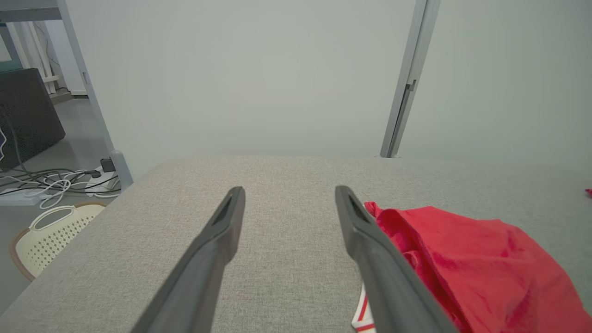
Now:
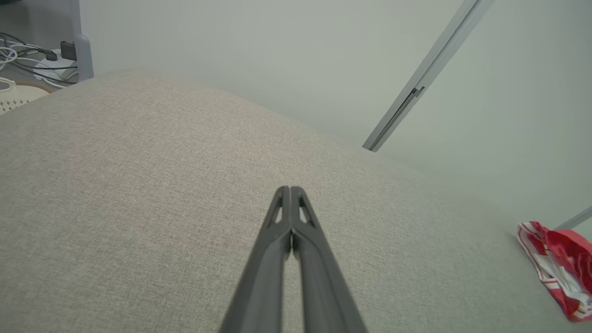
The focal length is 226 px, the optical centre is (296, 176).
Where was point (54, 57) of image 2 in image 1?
[98, 174]
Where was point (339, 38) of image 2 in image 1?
[319, 72]
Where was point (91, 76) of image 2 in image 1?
[131, 181]
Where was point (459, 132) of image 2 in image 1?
[471, 105]
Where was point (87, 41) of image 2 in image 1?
[120, 154]
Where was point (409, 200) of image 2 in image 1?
[437, 193]
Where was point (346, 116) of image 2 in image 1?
[353, 133]
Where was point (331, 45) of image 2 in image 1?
[314, 80]
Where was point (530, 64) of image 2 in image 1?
[509, 17]
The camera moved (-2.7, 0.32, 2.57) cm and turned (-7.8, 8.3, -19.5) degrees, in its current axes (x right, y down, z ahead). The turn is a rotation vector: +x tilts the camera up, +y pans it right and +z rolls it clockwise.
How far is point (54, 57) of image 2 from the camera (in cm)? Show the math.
Match in image 1: (98, 174)
Lens distortion: too large to triangulate
Depth ≈ 87.8 cm
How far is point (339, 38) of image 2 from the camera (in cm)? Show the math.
Match in image 1: (319, 72)
Lens distortion: small
Corrected for the turn = (319, 72) rotated by (7.8, -8.3, 19.5) degrees = (328, 44)
Shift in x = 328 - 339 = -11 px
Pixels from centre = 328 - 296 = 32 px
Depth = (focal length · move right - pixels from centre · move ahead) / shift = (226 · (-2.7) - 32 · 2.57) / (-11) = (-610.2 - 82.24) / (-11) = -692.44 / (-11) = 62.9 cm
